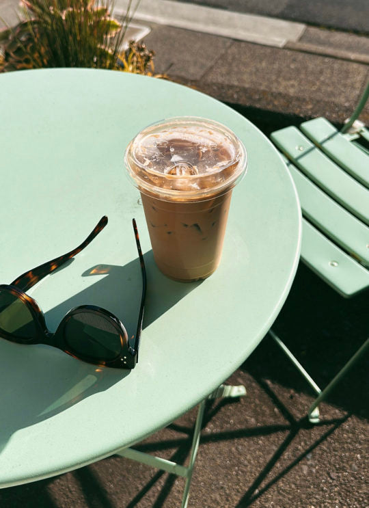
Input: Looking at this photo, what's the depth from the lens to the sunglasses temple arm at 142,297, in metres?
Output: 0.604 m.
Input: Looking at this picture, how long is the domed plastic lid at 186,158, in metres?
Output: 0.101 m.
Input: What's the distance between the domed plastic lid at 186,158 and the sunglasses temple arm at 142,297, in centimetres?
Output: 13.2 cm.
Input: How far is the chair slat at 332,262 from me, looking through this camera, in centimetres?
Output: 87.9 cm.
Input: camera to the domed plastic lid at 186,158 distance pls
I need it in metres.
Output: 0.562 m.
